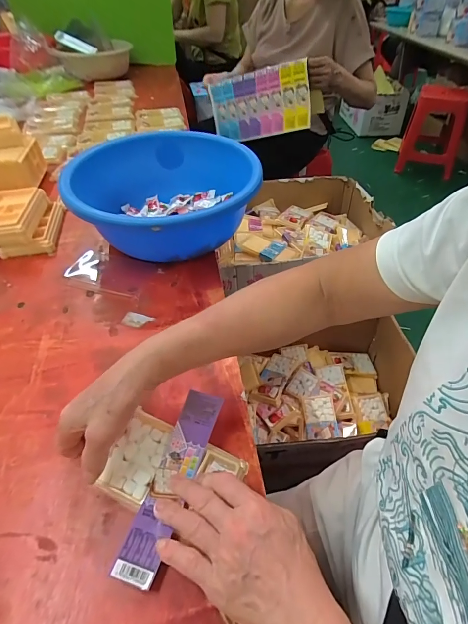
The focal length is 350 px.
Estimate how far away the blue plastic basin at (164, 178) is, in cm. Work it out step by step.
Edges: (58, 185), (261, 185)
True span: about 36.1 cm
Span in the image = 261 - 58 = 203 px
Depth = focal length * true span / span in the image = 350 * 36.1 / 203 = 62.2 cm
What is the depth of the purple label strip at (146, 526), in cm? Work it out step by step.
Edges: (210, 395), (127, 584)
True span: about 19.7 cm
Span in the image = sqrt((210 - 127)^2 + (584 - 395)^2) = 206 px
Depth = focal length * true span / span in the image = 350 * 19.7 / 206 = 33.5 cm
